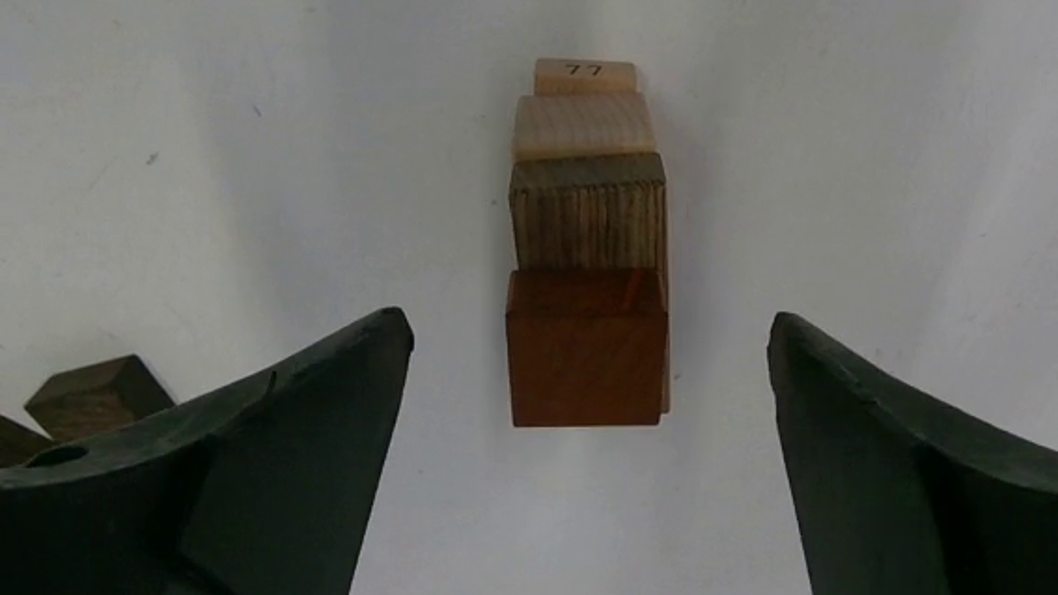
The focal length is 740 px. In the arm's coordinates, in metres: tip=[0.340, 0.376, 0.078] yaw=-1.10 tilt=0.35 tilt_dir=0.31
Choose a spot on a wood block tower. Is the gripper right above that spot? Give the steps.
Wood block tower: at (588, 280)
Spot straight below the gripper: (585, 324)
Error right in the picture ≈ 0.001 m
Error up in the picture ≈ 0.013 m
Picture right, in the arm's axes = (cos(yaw), sin(yaw)) = (cos(-1.10), sin(-1.10)) = (0.454, -0.891)
Picture up, in the arm's axes = (-sin(yaw), cos(yaw)) = (0.891, 0.454)
Move = error right × picture right + error up × picture up = 0.001 × (0.454, -0.891) + 0.013 × (0.891, 0.454) = (0.012, 0.005) m
Goal = tip + move = (0.340, 0.376) + (0.012, 0.005) = (0.352, 0.381) m
Distance to move = √(0.012² + 0.005²) = 0.013 m
Lined up (within 0.02 m)? 0.013 < 0.02, so yes
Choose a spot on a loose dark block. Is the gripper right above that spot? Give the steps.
Loose dark block: at (84, 394)
Spot straight below the gripper: (585, 324)
Error right in the picture ≈ -0.148 m
Error up in the picture ≈ -0.058 m
Picture right, in the arm's axes = (cos(yaw), sin(yaw)) = (cos(-1.10), sin(-1.10)) = (0.454, -0.891)
Picture up, in the arm's axes = (-sin(yaw), cos(yaw)) = (0.891, 0.454)
Move = error right × picture right + error up × picture up = -0.148 × (0.454, -0.891) + (-0.058) × (0.891, 0.454) = (-0.119, 0.106) m
Goal = tip + move = (0.340, 0.376) + (-0.119, 0.106) = (0.221, 0.482) m
Distance to move = √((-0.119)² + 0.106²) = 0.159 m
Lined up (within 0.02 m)? 0.159 ≥ 0.02, so no
